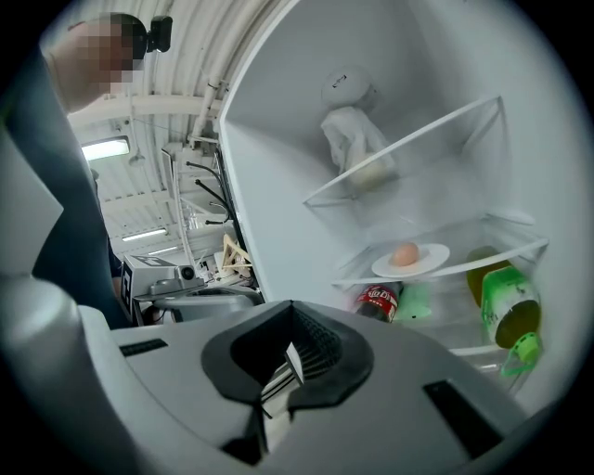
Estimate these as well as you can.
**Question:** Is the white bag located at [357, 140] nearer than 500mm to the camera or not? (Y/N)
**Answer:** Y.

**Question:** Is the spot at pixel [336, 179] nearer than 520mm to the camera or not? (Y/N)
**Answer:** Y.

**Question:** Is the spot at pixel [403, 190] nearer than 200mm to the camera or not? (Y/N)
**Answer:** N.

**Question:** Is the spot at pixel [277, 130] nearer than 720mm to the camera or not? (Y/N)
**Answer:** Y.

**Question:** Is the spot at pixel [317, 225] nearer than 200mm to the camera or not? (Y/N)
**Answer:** N.

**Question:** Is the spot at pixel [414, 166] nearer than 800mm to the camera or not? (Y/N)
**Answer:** Y.

